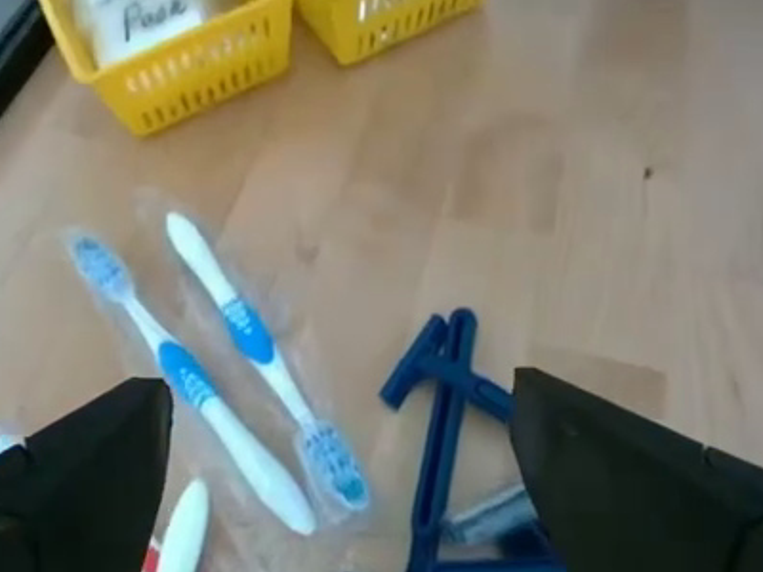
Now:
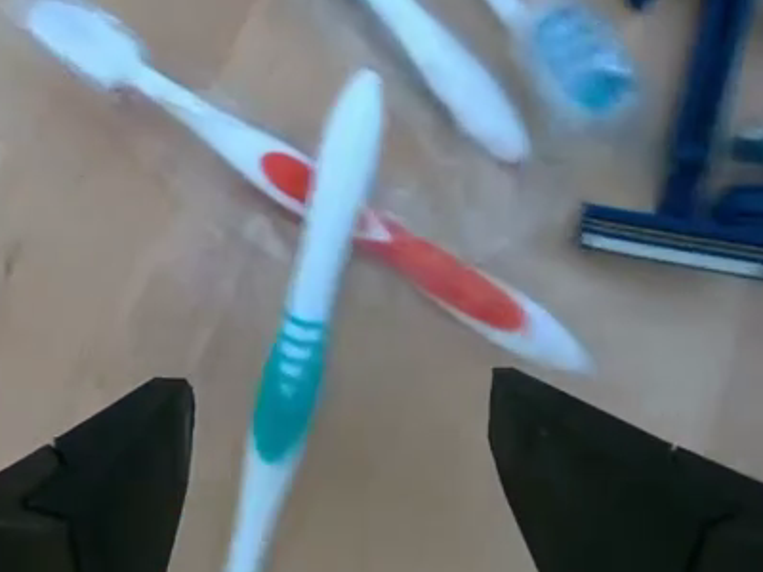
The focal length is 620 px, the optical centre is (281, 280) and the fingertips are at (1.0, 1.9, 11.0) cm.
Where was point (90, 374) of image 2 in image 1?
out of view
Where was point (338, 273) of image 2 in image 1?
out of view
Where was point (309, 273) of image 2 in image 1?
out of view
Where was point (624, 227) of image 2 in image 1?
out of view
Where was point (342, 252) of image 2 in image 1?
out of view
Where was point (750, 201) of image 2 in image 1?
out of view
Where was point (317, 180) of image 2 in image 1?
[160, 560]
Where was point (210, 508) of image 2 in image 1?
out of view
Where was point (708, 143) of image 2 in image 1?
[432, 522]
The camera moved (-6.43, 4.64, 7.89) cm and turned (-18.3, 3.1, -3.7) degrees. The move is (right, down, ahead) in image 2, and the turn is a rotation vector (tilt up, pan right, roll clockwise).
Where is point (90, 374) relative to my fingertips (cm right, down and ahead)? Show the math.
In image 1: out of view, so can't triangulate
Depth ~ 15.2 cm
Right of the camera = (x - centre x) * depth / focal length = (90 - 281) * 15.2 / 620 = -4.7 cm
Down from the camera = (y - centre y) * depth / focal length = (374 - 280) * 15.2 / 620 = 2.3 cm
From the fingertips = (right, down, depth) - fingertips = (-4.7, 2.3, 15.2) - (1.0, 1.9, 11.0) = (-5.7, 0.4, 4.2) cm
Would closing now pinch that exact spot? no
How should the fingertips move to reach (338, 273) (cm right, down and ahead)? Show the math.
In image 1: out of view, so can't triangulate
Depth ~ 14.2 cm
Right of the camera = (x - centre x) * depth / focal length = (338 - 281) * 14.2 / 620 = 1.3 cm
Down from the camera = (y - centre y) * depth / focal length = (273 - 280) * 14.2 / 620 = -0.2 cm
From the fingertips = (right, down, depth) - fingertips = (1.3, -0.2, 14.2) - (1.0, 1.9, 11.0) = (0.3, -2.1, 3.2) cm
Would closing now pinch that exact spot? no
